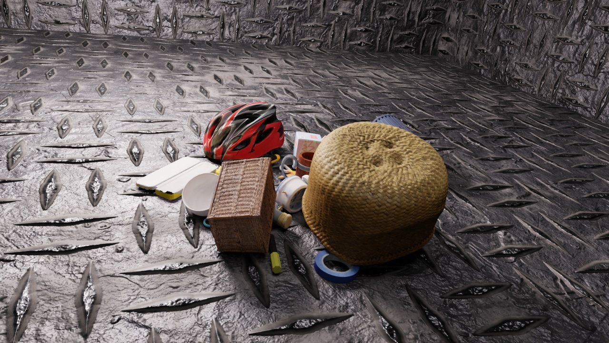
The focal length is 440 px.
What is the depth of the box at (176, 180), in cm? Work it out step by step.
Edges: (136, 184), (217, 166)
Real size across the line of sight ≈ 22.4 cm
Size in pixels = sqrt((217 - 136)^2 + (184 - 166)^2) = 83 px
Distance = focal length * real size / size in pixels = 440 * 22.4 / 83 = 118.7 cm
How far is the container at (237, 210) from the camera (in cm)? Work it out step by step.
Edges: (243, 159), (243, 252)
Real size across the line of sight ≈ 20.3 cm
Size in pixels = 252 - 159 = 93 px
Distance = focal length * real size / size in pixels = 440 * 20.3 / 93 = 96.0 cm
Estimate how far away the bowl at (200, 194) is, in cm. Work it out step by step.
Edges: (210, 172), (197, 215)
Real size across the line of sight ≈ 10.7 cm
Size in pixels = sqrt((210 - 197)^2 + (215 - 172)^2) = 45 px
Distance = focal length * real size / size in pixels = 440 * 10.7 / 45 = 104.6 cm
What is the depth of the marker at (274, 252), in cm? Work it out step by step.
Edges: (272, 234), (277, 274)
Real size across the line of sight ≈ 8.7 cm
Size in pixels = sqrt((277 - 272)^2 + (274 - 234)^2) = 40 px
Distance = focal length * real size / size in pixels = 440 * 8.7 / 40 = 95.7 cm
